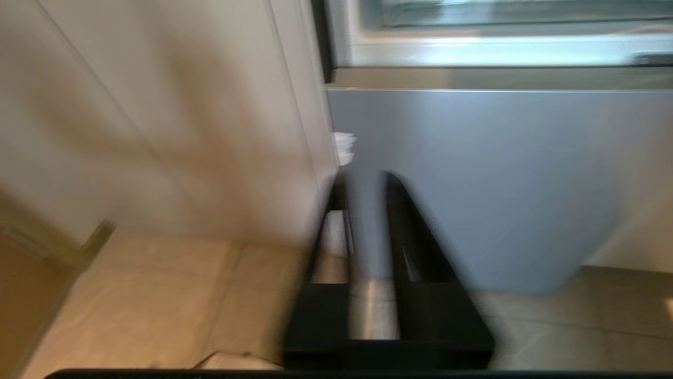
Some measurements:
Could you estimate how far the spot at pixel (371, 280) is from the camera? No need to be exact.

118 cm

The spot at pixel (489, 60): more than 100 cm from the lens or not?

no

So how far away from us is the spot at pixel (553, 293) in this picture? No need to be exact.

105 cm

Quick one: depth of the spot at pixel (480, 46)? No need to be exact.

56 cm

Not the pixel distance, the real one: how far is the spot at pixel (38, 32) from the spot at pixel (489, 60)? No need to be exact.

87 cm

From where the camera sits, does the spot at pixel (255, 194) lie nearer than the spot at pixel (38, 32)?

no

What distance separates the spot at pixel (553, 320) from the camera? No need to be exact.

104 cm

distance the spot at pixel (255, 194) and the spot at pixel (553, 293)
No need to be exact.

95 cm

